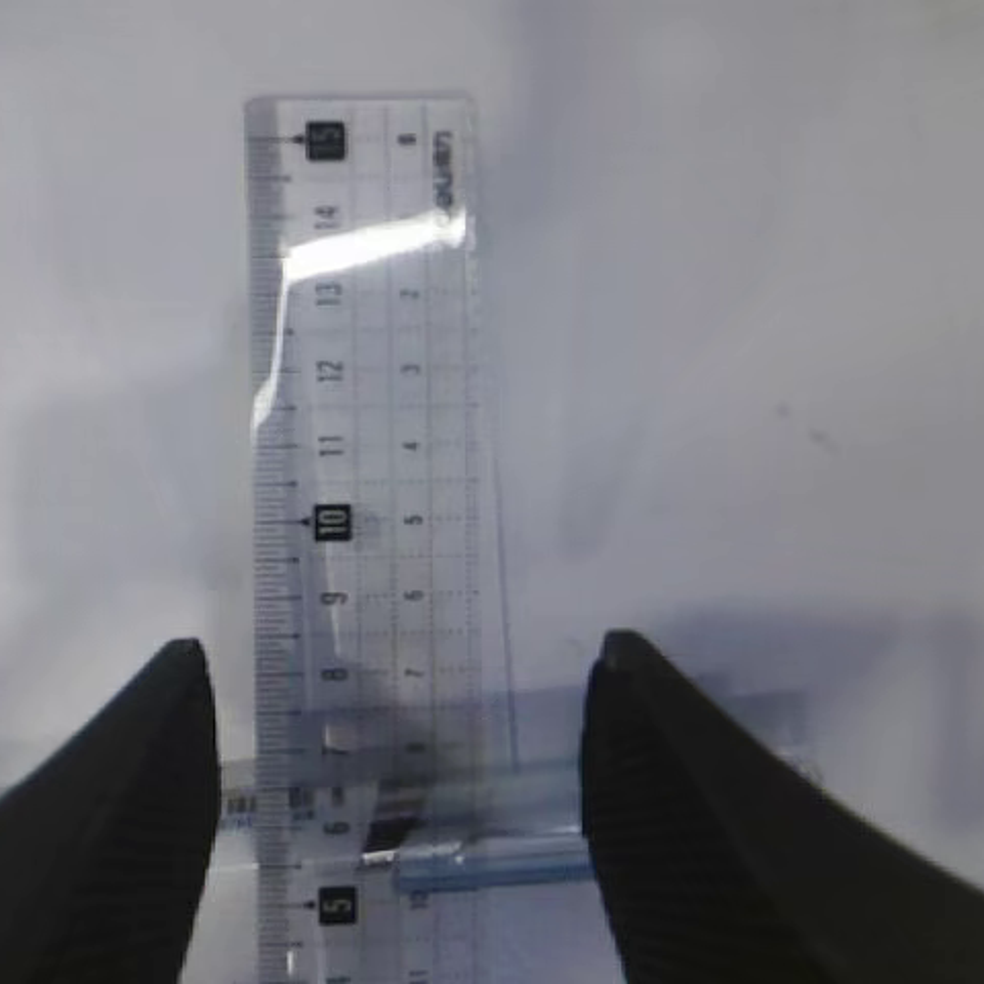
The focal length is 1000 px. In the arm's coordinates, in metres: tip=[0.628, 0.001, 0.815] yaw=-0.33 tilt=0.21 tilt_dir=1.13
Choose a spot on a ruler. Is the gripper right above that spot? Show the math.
Ruler: pixel (363, 515)
Where the gripper would land: (388, 612)
Gap right in the image ≈ -0.004 m
Gap up in the image ≈ 0.014 m
Image right, in the arm's axes = (cos(yaw), sin(yaw)) = (cos(-0.33), sin(-0.33)) = (0.946, -0.324)
Image up, in the arm's axes = (-sin(yaw), cos(yaw)) = (0.324, 0.946)
Move = gap right · image right + gap up · image up = -0.004 · (0.946, -0.324) + 0.014 · (0.324, 0.946) = (0.001, 0.015) m
New position = tip + move = (0.628, 0.001) + (0.001, 0.015) = (0.629, 0.016) m
Length of the move = √(0.001² + 0.015²) = 0.015 m
Lined up (within 0.02 m)? 0.015 < 0.02, so yes
